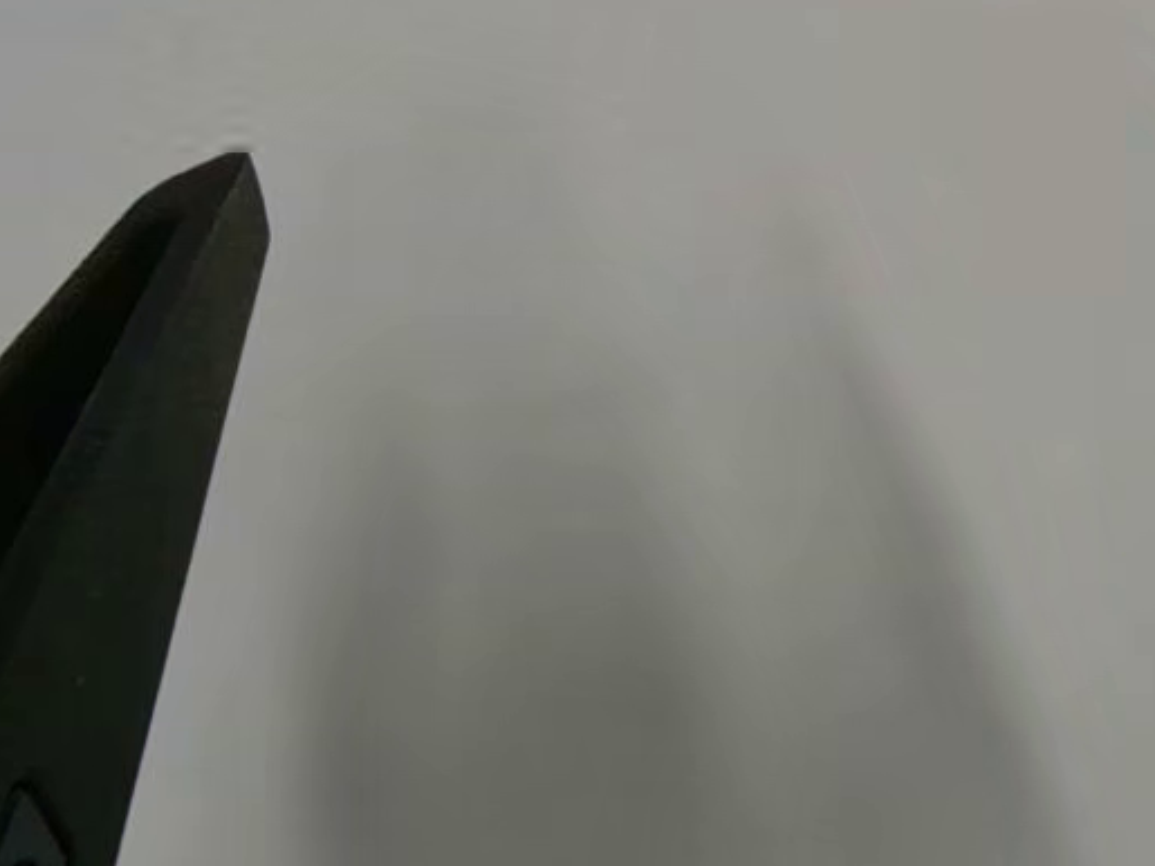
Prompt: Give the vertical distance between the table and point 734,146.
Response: roughly 0 mm

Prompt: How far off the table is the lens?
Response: roughly 255 mm

